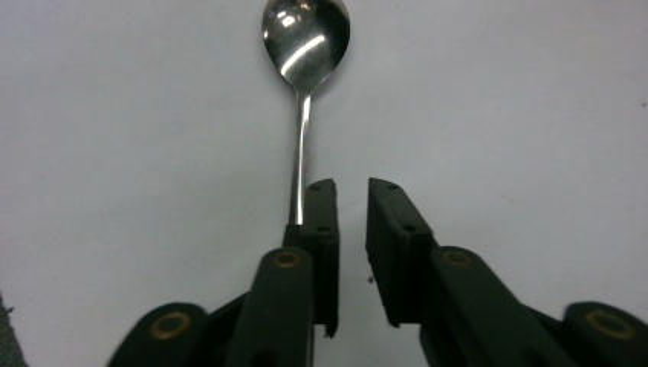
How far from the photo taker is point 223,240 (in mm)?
130

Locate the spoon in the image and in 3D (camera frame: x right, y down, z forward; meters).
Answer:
(304, 69), at (-0.008, -0.048, 0.138)

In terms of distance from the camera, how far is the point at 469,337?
0.170 ft

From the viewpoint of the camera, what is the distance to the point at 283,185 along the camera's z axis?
0.135 meters

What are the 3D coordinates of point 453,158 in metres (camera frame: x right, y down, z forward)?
(0.055, -0.011, 0.142)

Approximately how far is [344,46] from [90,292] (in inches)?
5.49

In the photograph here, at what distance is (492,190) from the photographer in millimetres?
141

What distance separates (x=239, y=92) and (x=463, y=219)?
0.108 meters

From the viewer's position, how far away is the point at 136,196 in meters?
0.129

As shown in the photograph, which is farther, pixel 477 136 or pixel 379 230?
pixel 477 136

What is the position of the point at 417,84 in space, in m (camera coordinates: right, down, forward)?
(0.041, -0.043, 0.145)

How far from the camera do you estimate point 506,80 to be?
0.148 meters

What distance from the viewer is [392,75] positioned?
0.144 m

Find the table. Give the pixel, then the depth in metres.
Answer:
(528,115), 0.147 metres

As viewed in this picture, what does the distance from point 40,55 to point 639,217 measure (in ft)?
0.862

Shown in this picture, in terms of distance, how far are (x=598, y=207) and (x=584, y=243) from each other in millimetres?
18

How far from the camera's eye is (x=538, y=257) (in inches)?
5.50

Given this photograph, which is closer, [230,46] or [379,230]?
[379,230]
